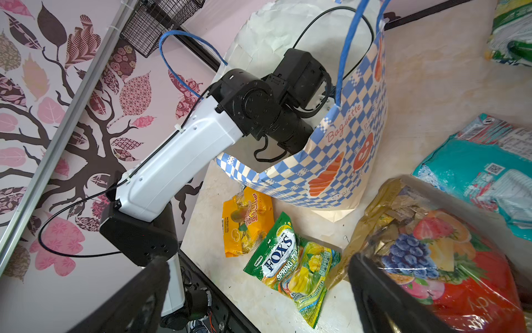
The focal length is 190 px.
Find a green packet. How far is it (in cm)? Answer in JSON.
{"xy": [291, 262], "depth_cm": 38.4}
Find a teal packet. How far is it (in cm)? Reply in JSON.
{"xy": [479, 167], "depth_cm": 25.0}
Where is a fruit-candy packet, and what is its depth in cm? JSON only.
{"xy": [248, 220], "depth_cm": 45.9}
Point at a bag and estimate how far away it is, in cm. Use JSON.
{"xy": [318, 179], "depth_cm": 21.4}
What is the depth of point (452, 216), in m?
0.246
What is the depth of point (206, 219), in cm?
67.5
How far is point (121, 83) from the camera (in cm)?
60.3
